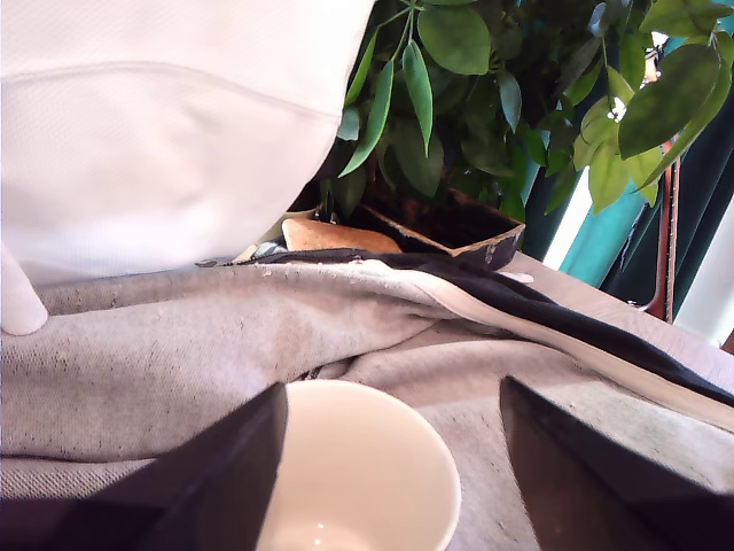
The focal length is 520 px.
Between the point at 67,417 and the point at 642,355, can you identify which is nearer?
the point at 67,417

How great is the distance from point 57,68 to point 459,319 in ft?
0.87

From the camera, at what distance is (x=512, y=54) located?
375mm

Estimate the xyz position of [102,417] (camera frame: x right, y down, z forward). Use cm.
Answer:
(-12.4, 6.6, 24.1)

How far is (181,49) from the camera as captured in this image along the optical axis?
0.23 meters

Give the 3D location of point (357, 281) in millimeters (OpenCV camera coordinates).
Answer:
(-9, 5, 338)

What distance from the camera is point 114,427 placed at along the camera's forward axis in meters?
0.24

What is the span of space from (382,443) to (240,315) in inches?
5.27

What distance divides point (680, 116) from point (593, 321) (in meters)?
0.13

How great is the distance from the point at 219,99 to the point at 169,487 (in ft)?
0.68

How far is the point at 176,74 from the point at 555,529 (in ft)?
0.75

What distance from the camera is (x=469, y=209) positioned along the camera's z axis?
0.54 metres

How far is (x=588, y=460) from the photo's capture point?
3.46 inches

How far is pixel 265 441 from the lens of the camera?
0.370ft

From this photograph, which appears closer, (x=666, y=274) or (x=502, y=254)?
(x=502, y=254)

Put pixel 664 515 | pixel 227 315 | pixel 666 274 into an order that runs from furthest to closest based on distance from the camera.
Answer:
pixel 666 274 → pixel 227 315 → pixel 664 515

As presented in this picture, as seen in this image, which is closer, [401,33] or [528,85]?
[401,33]

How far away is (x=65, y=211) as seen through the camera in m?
0.24

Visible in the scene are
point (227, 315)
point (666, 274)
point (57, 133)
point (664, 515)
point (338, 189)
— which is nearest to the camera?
point (664, 515)

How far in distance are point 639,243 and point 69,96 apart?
1.39 meters

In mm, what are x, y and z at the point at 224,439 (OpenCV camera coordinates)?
(-28, 32, 99)

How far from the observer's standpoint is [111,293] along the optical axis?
287mm

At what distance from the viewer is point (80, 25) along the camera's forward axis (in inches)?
8.05
